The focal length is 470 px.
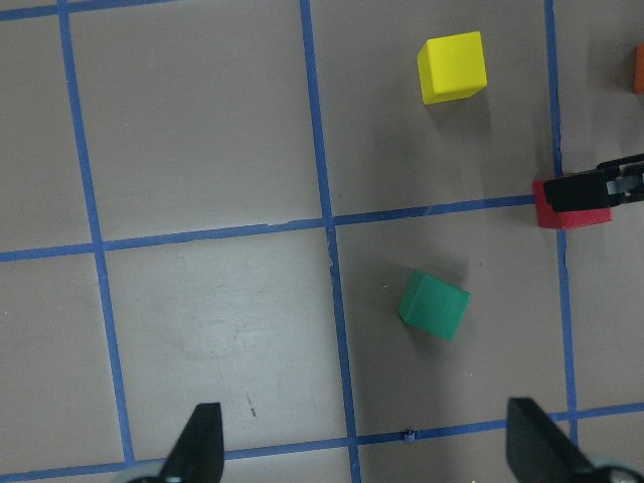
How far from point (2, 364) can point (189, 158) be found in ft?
0.974

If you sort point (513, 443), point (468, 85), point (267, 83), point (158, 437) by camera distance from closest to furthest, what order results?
point (513, 443) < point (468, 85) < point (267, 83) < point (158, 437)

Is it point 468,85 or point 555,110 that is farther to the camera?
point 555,110

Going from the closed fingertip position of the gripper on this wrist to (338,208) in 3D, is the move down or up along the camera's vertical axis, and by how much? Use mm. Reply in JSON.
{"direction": "up", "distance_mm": 93}

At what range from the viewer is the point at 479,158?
0.482m

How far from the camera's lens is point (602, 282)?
497 millimetres

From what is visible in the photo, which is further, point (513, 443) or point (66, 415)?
point (66, 415)

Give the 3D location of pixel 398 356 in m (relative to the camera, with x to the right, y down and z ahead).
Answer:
(0.079, 0.121, 0.499)

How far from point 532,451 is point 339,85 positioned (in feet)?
1.347

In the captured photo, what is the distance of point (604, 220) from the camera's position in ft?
1.443

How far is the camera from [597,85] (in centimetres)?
47.8

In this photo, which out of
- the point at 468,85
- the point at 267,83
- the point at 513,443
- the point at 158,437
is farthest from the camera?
the point at 158,437

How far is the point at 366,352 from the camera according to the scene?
498 mm

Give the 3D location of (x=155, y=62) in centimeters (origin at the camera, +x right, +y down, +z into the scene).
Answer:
(-17.0, -18.1, 46.7)

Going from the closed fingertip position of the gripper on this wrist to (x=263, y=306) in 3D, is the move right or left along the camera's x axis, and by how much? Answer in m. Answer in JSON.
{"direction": "left", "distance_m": 0.077}

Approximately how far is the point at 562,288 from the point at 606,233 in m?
0.073

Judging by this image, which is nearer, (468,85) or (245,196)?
(468,85)

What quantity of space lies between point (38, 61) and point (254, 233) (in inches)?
10.80

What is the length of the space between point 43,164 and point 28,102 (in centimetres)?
6.3

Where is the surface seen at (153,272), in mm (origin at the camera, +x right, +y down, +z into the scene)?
(-178, 30, 486)

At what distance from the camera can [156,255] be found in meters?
0.485

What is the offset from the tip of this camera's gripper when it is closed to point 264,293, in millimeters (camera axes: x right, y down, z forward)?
(-76, -5, 330)

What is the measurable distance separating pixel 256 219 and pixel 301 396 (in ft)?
0.642

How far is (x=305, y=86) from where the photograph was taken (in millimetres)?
472

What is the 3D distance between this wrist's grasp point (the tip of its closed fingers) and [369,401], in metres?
0.363

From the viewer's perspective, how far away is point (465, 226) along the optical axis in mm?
488

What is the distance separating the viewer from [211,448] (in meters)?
0.133
